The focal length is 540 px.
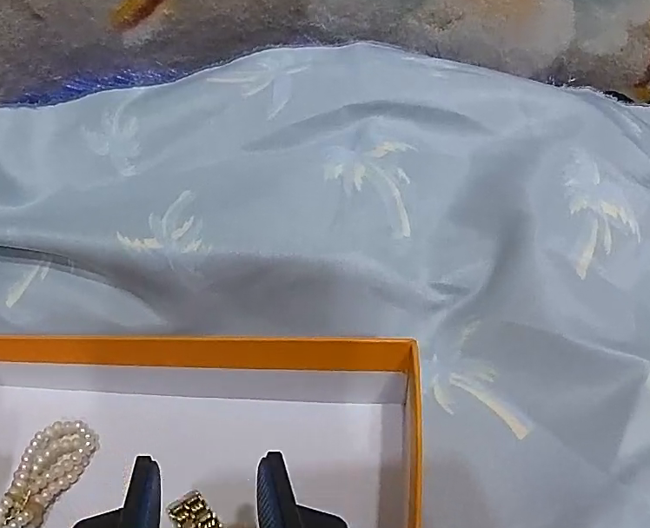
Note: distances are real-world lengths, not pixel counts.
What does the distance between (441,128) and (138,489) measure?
0.628 feet

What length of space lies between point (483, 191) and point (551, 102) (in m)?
0.06

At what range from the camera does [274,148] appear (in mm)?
235

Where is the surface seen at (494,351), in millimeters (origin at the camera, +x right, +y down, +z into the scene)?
(61, 29, 182)

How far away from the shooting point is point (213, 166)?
0.783 feet

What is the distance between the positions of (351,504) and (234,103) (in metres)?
0.18

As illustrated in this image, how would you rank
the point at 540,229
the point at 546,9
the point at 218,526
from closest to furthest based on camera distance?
the point at 218,526
the point at 540,229
the point at 546,9

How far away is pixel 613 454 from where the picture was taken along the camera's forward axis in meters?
0.14

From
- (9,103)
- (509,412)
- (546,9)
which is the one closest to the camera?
(509,412)

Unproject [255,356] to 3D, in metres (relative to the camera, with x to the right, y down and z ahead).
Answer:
(-0.022, 0.030, 0.169)

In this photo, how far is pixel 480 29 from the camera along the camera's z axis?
26.6 cm

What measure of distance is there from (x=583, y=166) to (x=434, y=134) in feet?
0.22

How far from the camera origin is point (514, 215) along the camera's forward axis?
0.20m

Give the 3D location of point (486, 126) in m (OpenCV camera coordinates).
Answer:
(0.073, -0.061, 0.227)

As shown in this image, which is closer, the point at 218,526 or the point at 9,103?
the point at 218,526

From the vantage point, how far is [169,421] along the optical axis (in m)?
0.18

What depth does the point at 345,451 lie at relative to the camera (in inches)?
6.47

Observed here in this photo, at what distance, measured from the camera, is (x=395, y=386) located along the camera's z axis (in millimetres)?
170

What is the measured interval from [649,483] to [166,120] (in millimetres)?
252

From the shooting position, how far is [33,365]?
7.20 inches

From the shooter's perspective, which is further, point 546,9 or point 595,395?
point 546,9

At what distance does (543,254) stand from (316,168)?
9.8cm

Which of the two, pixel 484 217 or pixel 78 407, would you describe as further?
pixel 484 217
